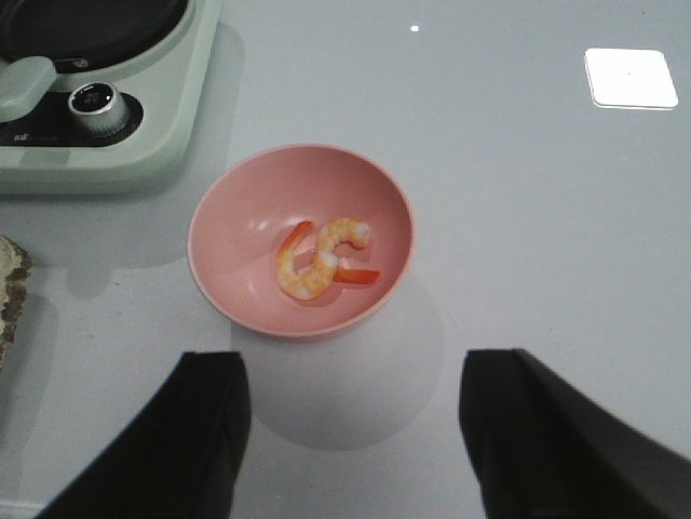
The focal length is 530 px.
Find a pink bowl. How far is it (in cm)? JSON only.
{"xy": [284, 186], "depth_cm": 36.0}
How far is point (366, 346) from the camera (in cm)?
34.0
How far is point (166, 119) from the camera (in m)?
0.36
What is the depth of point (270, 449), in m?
0.31
